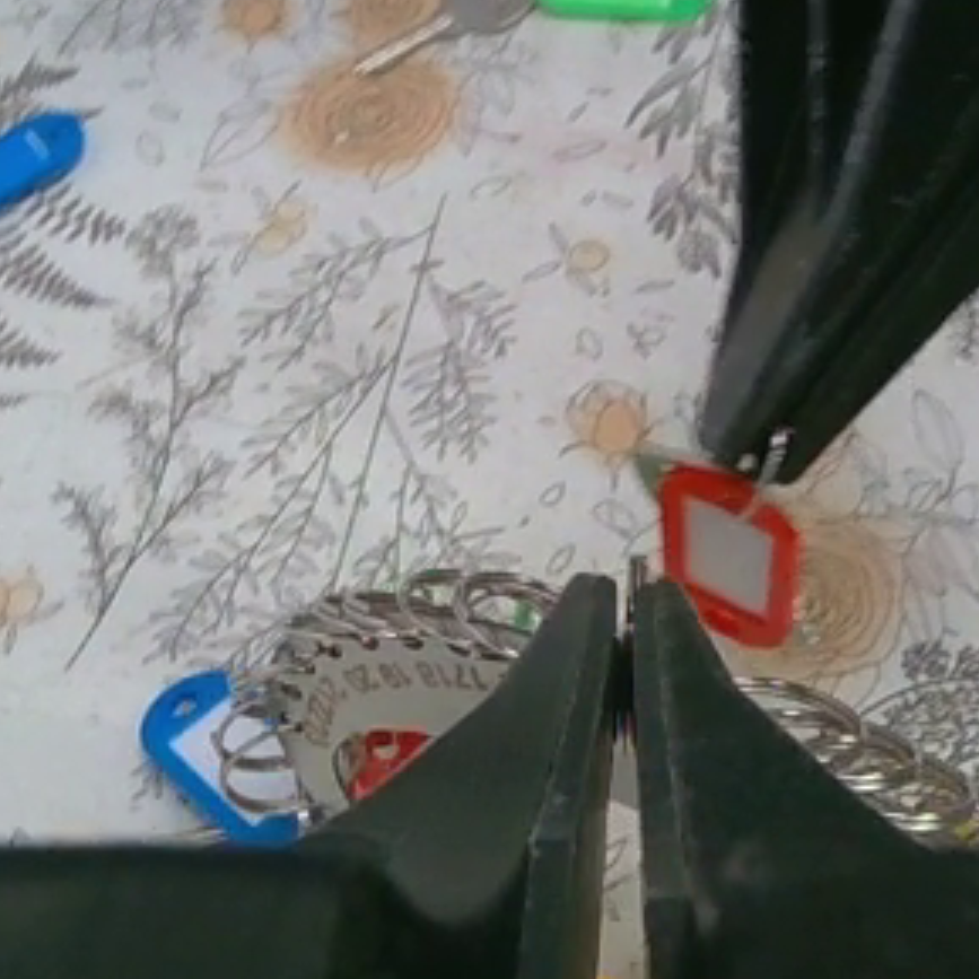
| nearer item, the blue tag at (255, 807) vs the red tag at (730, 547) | the red tag |
